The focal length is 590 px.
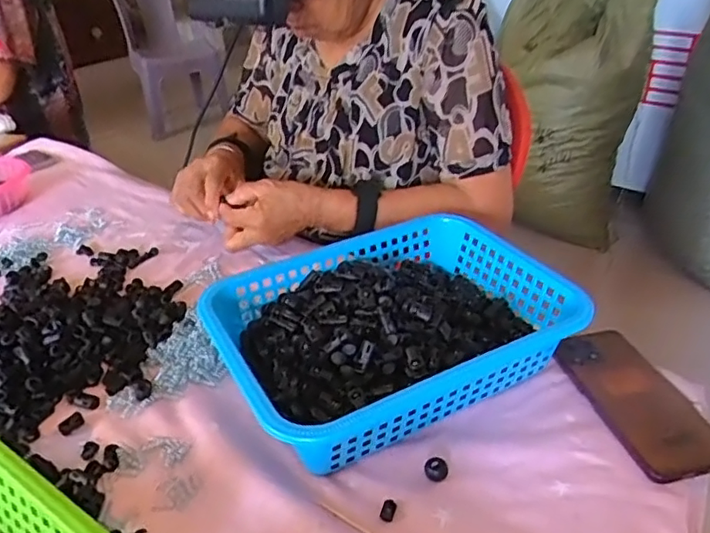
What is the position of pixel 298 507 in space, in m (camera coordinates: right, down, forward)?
(-0.041, 0.173, 0.421)

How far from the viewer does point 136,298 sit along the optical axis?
0.646 meters

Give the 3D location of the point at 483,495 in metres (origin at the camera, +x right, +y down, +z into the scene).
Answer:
(0.095, 0.170, 0.435)

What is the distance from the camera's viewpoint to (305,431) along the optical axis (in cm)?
38.9

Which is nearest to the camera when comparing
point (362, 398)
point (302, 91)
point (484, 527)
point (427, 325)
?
point (484, 527)

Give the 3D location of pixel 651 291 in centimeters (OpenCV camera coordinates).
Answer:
(82.4, 7.0, 162.6)

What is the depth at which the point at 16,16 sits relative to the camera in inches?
48.99

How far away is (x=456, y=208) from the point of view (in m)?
0.732

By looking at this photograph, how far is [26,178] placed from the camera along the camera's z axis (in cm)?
92.1

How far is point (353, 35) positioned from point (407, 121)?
126mm

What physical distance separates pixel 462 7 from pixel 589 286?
4.032 feet

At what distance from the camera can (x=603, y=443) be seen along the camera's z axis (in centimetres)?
47.2

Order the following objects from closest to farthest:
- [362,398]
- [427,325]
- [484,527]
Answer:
[484,527]
[362,398]
[427,325]

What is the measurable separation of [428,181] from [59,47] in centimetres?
110.0

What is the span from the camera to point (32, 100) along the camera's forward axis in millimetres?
1373

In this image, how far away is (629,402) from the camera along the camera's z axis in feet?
1.667

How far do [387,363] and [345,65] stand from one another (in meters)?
0.425

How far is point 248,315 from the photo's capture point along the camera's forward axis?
557mm

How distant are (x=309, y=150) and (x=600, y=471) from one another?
1.759ft

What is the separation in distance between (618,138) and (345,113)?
1.112m

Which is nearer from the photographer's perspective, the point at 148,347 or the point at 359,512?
the point at 359,512

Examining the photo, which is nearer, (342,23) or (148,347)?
(148,347)

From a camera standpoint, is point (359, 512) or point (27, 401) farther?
point (27, 401)
